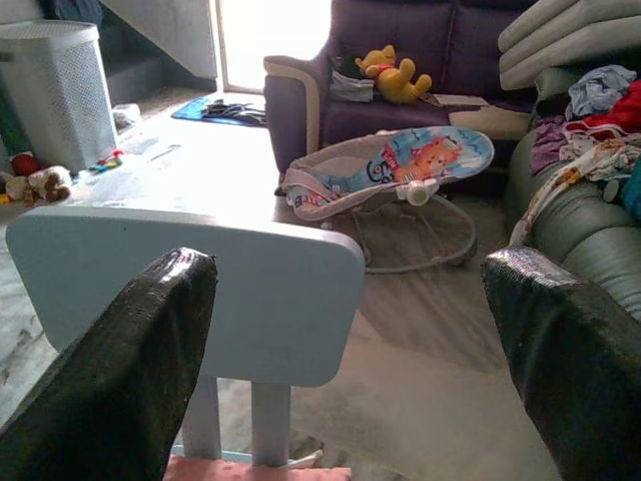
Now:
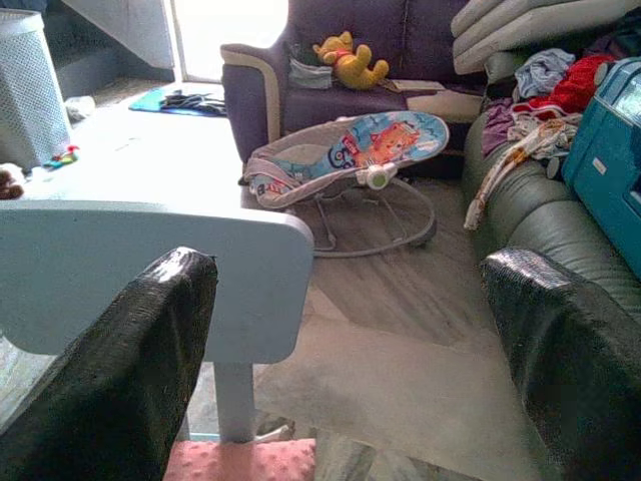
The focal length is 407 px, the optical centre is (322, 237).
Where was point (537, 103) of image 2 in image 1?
[593, 122]
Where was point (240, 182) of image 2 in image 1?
[277, 193]
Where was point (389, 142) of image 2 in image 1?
[430, 158]
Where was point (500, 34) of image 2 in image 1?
[552, 49]
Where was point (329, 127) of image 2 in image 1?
[368, 140]
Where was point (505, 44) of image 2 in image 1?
[558, 60]
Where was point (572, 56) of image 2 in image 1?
[633, 73]
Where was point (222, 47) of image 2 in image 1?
[266, 59]
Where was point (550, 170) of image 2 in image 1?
[608, 193]
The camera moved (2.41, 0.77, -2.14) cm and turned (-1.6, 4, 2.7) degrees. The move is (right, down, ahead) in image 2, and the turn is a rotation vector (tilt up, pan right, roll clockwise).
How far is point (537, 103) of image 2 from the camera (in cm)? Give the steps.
In image 1: (593, 122)
Lens distortion: small
Corrected for the turn = (593, 122) rotated by (1.6, -4, -2.7) degrees = (550, 103)
Disparity in x = 550 − 537 = 13 px
Pixels from centre = 550 − 322 = 228 px
Depth = (focal length × move right − pixels from centre × move ahead) / disparity = (407 × 2.41 − 228 × (-2.14)) / 13 = (980.87 − (-487.92)) / 13 = 1468.79 / 13 = 113.0 cm
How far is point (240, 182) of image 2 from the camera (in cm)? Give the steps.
In image 1: (277, 193)
Lens distortion: small
Corrected for the turn = (277, 193) rotated by (1.6, -4, -2.7) degrees = (245, 184)
Disparity in x = 245 − 240 = 5 px, too small to triangulate
Depth by eye ≈ 161.9 cm
